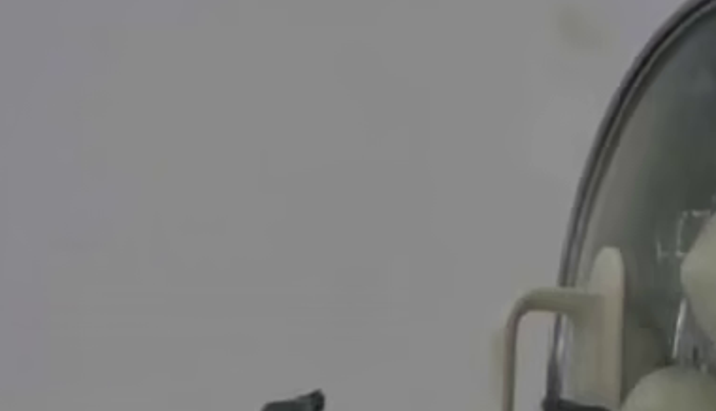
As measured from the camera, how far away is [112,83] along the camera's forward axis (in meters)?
0.627

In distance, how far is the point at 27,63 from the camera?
2.076 feet

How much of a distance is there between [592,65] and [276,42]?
0.316 meters

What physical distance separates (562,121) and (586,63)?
0.068m

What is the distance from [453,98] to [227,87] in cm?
21.9

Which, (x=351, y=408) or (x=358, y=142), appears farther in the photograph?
(x=358, y=142)

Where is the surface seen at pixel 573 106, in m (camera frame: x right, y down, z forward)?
(0.216, -0.098, 0.611)

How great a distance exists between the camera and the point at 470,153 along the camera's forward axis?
60.4 cm

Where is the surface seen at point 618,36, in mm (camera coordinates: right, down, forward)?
(267, -172, 625)

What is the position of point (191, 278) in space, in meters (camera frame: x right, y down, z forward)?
(-0.155, 0.069, 0.593)

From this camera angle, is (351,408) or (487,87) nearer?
(351,408)

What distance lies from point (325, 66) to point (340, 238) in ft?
0.554

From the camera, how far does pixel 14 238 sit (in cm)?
60.5

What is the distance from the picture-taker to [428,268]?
58.6 centimetres

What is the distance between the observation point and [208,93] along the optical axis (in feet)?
2.036

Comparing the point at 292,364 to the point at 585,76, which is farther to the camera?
the point at 585,76

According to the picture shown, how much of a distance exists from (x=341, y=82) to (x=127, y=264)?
0.268m

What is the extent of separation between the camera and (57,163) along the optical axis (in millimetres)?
616

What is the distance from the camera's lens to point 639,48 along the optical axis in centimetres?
62.3

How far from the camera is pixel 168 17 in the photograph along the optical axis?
2.087ft

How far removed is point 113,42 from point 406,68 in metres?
0.284
